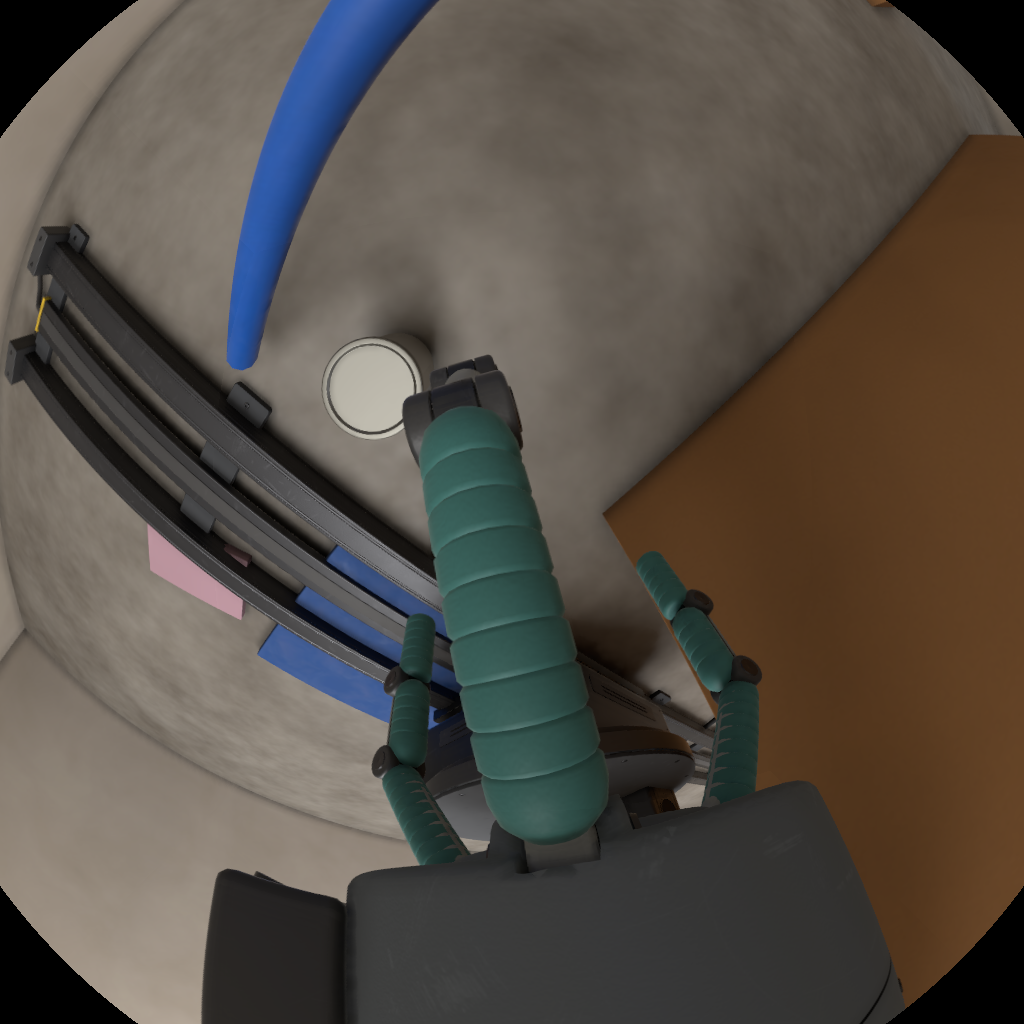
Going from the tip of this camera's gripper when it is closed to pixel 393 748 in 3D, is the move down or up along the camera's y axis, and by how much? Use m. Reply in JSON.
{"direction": "down", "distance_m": 0.080}

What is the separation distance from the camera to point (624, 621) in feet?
1.986

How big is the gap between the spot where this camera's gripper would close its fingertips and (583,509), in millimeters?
326

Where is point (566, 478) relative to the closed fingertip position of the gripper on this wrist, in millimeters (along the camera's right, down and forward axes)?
(64, -53, 289)

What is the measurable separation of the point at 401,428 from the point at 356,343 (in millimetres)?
78

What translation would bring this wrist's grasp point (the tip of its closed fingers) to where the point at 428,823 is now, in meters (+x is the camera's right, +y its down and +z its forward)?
(-0.029, 0.085, -0.086)

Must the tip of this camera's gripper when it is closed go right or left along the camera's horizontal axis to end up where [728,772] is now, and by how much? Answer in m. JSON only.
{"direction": "right", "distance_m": 0.059}

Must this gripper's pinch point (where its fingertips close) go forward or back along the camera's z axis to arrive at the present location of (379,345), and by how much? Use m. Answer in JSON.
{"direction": "forward", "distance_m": 0.084}

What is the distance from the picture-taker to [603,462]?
459mm

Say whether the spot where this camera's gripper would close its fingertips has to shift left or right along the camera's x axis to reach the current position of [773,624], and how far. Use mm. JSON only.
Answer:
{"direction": "right", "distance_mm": 197}

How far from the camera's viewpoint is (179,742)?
789 mm

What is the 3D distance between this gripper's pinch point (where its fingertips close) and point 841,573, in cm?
25.1

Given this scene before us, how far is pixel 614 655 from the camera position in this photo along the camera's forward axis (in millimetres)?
649

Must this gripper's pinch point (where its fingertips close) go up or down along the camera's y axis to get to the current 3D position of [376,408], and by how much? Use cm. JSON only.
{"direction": "up", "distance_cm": 9.5}

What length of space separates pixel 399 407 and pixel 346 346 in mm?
66

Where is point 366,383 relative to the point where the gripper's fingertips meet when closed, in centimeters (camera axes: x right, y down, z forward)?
(-11.7, -11.3, 9.8)

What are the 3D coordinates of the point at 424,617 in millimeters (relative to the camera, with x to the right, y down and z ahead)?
(-45, 54, 188)

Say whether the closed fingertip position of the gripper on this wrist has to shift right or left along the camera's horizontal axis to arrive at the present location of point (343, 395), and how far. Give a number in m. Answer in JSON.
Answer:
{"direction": "left", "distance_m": 0.137}

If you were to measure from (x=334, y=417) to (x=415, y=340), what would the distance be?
0.125m

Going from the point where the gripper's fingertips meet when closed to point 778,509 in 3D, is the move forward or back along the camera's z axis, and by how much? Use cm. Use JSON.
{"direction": "forward", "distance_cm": 11.4}
